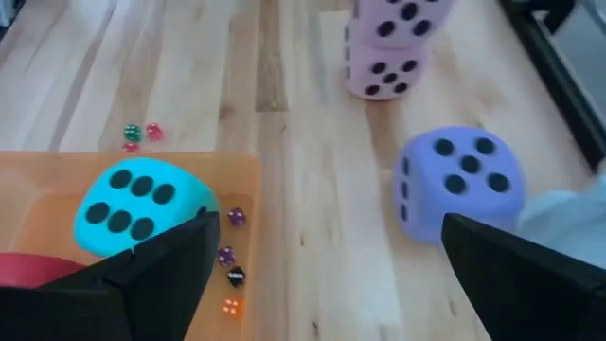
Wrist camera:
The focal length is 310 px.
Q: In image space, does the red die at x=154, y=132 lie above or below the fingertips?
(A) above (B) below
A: (A)
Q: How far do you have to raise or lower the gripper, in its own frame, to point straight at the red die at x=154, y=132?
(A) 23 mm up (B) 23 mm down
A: (B)
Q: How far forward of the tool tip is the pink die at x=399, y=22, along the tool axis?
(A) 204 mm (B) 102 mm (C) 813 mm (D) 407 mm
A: (A)
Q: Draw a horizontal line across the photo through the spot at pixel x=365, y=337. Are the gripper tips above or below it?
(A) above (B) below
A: (A)
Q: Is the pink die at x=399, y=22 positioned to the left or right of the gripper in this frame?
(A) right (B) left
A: (A)
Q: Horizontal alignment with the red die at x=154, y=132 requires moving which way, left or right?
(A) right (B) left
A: (B)
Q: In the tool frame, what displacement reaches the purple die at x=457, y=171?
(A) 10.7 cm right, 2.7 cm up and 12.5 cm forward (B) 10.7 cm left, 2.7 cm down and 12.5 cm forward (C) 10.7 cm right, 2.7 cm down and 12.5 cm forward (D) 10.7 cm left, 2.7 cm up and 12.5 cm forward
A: (C)
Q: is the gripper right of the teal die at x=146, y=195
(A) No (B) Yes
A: (B)
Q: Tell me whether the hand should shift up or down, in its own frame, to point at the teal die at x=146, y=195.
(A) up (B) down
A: (B)
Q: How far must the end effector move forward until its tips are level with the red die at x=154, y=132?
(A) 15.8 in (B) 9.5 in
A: (B)
